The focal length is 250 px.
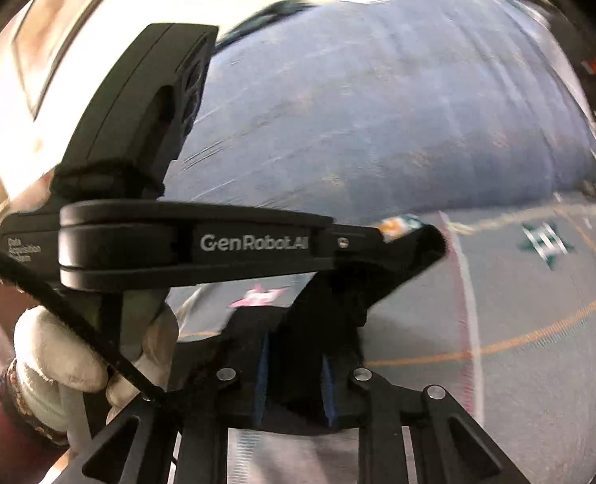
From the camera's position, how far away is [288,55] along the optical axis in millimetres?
370

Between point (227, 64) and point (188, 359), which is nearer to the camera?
point (188, 359)

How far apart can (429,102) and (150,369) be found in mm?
480

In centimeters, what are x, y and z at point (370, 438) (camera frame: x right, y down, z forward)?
(2.0, 5.1, 4.8)

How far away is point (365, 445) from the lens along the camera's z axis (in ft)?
0.152

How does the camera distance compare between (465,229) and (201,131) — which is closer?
(465,229)

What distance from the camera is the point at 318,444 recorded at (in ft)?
0.558

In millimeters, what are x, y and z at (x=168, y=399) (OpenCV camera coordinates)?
(-44, 53, 64)

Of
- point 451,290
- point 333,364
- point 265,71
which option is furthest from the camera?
point 265,71

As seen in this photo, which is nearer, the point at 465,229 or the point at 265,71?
the point at 465,229

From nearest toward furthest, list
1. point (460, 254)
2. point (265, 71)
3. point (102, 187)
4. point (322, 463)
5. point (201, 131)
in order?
point (102, 187) → point (322, 463) → point (460, 254) → point (265, 71) → point (201, 131)

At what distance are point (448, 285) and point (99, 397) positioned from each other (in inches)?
13.02

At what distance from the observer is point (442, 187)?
373 millimetres

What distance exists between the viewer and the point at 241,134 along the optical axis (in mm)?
446

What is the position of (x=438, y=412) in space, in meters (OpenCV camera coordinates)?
(0.045, 0.052, 0.054)

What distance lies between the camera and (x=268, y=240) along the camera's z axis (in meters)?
0.073

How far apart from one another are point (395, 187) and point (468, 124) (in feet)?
0.614

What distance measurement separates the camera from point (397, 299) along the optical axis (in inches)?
10.61

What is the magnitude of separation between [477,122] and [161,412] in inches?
19.93

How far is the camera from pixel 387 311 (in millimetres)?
261

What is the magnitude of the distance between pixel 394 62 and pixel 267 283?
1.480 feet

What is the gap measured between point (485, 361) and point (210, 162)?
55.9 centimetres

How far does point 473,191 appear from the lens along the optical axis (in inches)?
13.93
